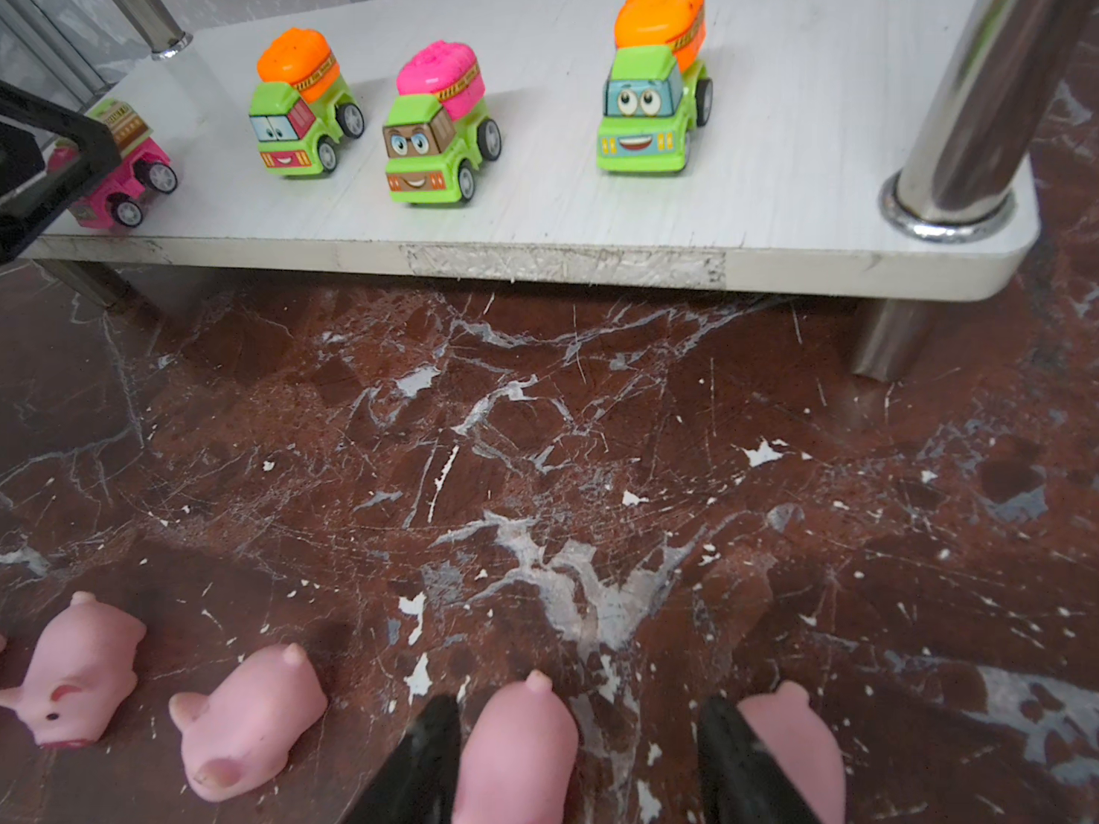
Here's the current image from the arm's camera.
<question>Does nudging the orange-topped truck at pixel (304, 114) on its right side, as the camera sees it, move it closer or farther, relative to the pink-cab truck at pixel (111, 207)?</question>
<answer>closer</answer>
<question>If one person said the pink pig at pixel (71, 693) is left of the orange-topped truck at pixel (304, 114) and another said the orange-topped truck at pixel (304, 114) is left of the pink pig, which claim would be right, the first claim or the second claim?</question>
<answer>the first claim</answer>
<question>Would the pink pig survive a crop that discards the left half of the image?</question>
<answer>no</answer>
